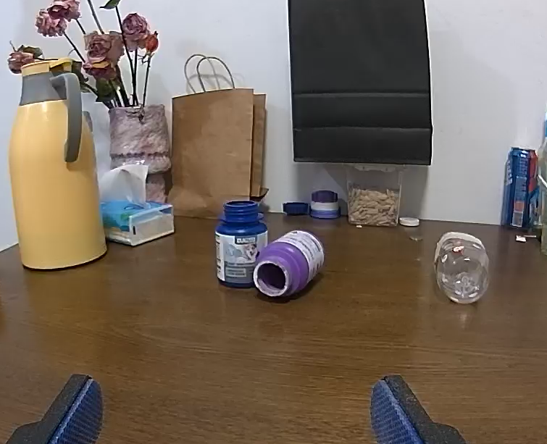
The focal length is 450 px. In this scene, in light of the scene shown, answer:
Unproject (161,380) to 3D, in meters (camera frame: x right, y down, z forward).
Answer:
(-0.090, 0.129, 0.339)

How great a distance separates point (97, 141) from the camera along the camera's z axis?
3.167 feet

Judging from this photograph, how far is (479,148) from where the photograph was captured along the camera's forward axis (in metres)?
0.850

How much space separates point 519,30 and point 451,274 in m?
0.623

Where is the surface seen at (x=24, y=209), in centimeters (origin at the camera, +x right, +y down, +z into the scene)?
(-36.1, -2.4, 57.6)

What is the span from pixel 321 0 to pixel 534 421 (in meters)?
0.733

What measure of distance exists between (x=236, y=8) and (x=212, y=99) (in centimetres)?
21.7

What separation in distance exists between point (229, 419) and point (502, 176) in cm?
79.9

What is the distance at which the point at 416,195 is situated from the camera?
0.903 metres

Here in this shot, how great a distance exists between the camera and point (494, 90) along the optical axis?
2.665 ft

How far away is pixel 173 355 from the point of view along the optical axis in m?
0.378

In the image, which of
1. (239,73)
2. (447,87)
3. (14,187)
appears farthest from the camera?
(239,73)

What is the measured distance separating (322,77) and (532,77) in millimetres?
458

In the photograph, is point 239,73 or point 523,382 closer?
point 523,382

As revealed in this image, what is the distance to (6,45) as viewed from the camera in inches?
39.92

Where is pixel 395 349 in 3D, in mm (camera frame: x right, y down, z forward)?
(114, 115, 386)

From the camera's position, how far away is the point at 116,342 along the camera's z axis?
40.0 centimetres

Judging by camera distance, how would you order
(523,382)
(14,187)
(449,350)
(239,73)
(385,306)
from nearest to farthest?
(523,382)
(449,350)
(385,306)
(14,187)
(239,73)

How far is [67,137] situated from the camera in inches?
21.75

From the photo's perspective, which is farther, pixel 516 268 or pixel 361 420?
pixel 516 268

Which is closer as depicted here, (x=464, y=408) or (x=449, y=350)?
(x=464, y=408)

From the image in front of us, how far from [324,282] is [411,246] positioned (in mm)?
229

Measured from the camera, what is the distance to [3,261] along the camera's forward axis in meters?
0.640
